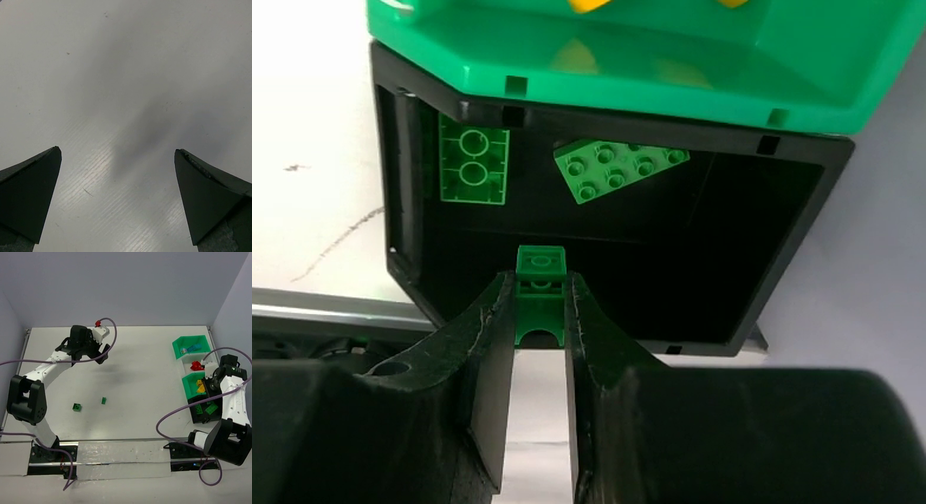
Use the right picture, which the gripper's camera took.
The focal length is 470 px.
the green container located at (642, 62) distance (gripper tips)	8 centimeters
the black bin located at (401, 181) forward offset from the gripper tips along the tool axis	7 centimeters
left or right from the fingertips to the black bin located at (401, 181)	left
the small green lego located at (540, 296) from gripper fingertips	1 centimeter
